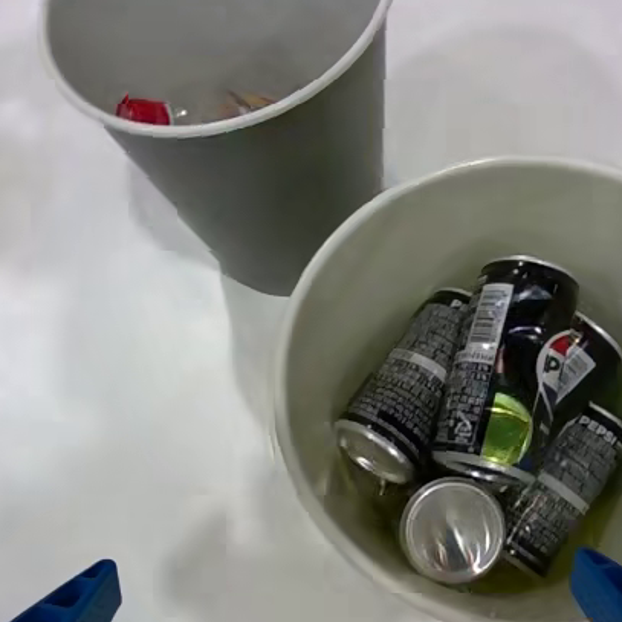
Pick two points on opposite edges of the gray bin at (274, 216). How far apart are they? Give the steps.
Actual size ≈ 18.6 cm
Edges: (72, 102), (384, 102)
Apparent size = 384 − 72 = 312 px
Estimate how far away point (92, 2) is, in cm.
36.8
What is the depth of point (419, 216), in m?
0.293
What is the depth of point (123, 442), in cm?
49.5
